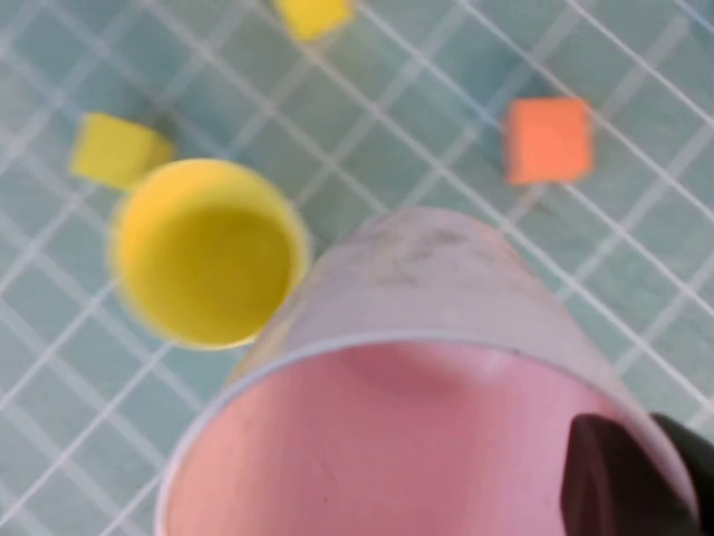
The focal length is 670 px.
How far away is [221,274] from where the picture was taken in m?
0.358

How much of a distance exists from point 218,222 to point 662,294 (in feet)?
0.844

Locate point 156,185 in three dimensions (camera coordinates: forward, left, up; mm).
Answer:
(288, 82, 39)

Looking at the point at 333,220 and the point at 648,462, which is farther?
the point at 333,220

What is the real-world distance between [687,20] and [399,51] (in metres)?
0.170

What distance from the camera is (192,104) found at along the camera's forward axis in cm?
40.4

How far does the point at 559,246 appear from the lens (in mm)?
401

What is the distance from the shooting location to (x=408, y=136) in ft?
1.341

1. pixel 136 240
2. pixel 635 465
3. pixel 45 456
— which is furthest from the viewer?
pixel 45 456

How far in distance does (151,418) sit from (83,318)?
0.071m

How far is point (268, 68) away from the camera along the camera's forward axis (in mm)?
401

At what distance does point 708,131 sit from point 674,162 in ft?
0.089

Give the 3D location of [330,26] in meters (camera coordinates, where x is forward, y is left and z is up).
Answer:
(0.394, 0.011, 0.146)

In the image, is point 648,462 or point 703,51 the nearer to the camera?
point 648,462

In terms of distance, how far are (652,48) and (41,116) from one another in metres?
0.367

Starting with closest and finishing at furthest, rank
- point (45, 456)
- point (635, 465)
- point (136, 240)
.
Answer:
1. point (635, 465)
2. point (136, 240)
3. point (45, 456)

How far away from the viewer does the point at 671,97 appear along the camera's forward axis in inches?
15.76

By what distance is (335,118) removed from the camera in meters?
0.402

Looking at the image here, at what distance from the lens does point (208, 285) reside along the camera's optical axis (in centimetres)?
34.7

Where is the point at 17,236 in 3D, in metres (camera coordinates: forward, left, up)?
(0.405, 0.198, 0.024)

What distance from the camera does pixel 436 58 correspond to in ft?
1.345

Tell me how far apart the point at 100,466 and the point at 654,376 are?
1.071 ft

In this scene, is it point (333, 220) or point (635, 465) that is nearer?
point (635, 465)
